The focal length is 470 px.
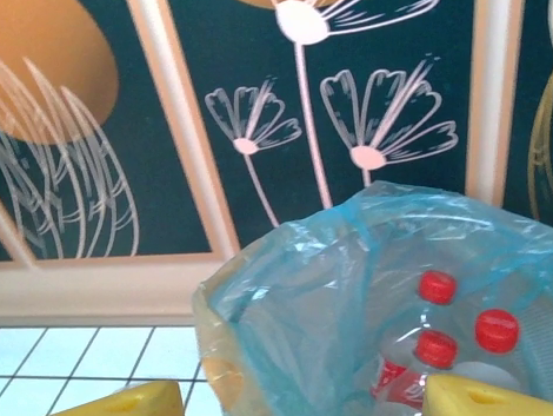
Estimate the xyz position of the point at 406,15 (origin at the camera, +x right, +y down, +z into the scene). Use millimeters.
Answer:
(129, -190, 464)

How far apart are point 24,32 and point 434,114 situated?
47.4 cm

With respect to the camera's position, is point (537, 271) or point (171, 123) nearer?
point (537, 271)

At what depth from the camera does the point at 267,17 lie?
0.488 metres

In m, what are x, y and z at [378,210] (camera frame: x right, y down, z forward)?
(0.085, 0.002, 0.384)

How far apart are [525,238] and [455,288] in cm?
7.6

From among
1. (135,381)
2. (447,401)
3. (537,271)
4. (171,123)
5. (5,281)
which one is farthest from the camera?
(5,281)

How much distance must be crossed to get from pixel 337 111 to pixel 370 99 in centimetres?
3.9

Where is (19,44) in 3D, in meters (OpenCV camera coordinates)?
(-0.298, -0.189, 0.553)

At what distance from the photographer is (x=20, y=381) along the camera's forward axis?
69.7cm

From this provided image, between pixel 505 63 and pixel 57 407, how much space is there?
71.3 centimetres

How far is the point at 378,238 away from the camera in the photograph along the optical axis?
0.371 meters

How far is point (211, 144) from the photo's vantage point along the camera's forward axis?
586mm

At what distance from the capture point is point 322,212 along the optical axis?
388 millimetres

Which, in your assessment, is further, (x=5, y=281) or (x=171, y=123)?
(x=5, y=281)

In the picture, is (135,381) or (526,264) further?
(135,381)

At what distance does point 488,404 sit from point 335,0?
46.2 cm

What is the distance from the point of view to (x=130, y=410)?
0.076m

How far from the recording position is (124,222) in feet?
2.239

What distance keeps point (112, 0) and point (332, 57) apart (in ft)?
0.791

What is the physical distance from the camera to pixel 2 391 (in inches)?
27.00

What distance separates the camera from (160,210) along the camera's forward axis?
658 mm

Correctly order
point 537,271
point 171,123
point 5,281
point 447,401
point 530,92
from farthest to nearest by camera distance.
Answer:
point 5,281, point 171,123, point 530,92, point 537,271, point 447,401
